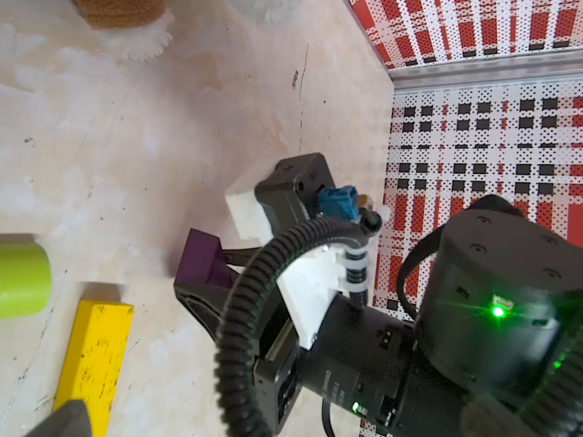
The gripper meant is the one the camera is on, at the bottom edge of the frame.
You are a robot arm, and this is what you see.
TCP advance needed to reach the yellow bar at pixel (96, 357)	3.8 in
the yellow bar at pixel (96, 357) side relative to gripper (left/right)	left
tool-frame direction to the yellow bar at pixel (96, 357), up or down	down
